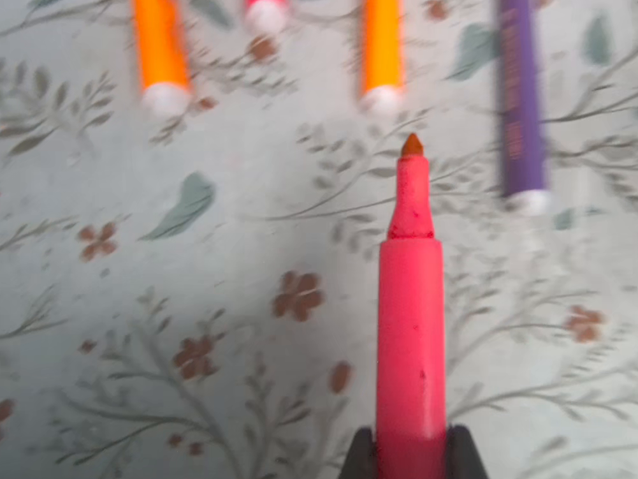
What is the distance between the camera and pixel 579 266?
0.149m

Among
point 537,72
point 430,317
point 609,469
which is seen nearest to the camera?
point 430,317

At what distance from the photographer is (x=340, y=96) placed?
17.1 cm

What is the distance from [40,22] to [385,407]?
0.608 feet

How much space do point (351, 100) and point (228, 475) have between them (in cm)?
12.7

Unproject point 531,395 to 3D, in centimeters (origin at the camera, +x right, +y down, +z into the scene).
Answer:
(7.4, 5.1, 14.1)

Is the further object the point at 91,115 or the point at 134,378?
the point at 91,115

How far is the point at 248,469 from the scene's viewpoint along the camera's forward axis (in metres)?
0.143

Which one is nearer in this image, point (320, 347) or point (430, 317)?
point (430, 317)

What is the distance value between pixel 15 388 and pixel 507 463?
6.03 inches

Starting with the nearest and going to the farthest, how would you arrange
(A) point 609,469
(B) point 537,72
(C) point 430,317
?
(C) point 430,317 < (A) point 609,469 < (B) point 537,72

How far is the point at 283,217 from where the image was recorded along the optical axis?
16.0cm

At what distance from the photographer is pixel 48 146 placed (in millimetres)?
171

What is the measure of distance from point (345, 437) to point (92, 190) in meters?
0.116

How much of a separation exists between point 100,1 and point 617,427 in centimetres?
24.4

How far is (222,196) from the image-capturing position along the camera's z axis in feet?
0.537

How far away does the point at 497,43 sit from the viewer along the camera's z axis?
0.569 ft

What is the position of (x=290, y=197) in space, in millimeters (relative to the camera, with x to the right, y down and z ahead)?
(-9, -15, 162)

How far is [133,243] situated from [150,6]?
81 millimetres

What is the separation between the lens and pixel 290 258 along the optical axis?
0.157 meters

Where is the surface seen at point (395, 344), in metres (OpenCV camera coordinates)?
(0.017, 0.021, 0.092)

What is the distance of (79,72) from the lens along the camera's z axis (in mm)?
177
